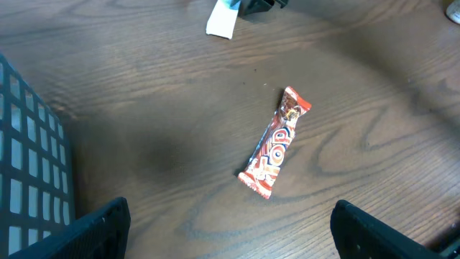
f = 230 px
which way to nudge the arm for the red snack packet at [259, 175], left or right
right

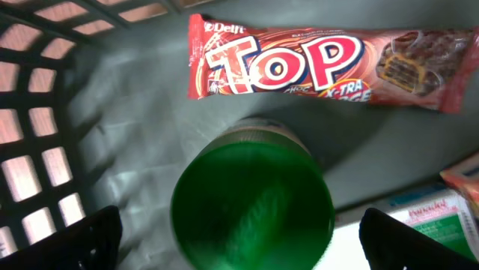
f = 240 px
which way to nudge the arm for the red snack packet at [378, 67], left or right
right

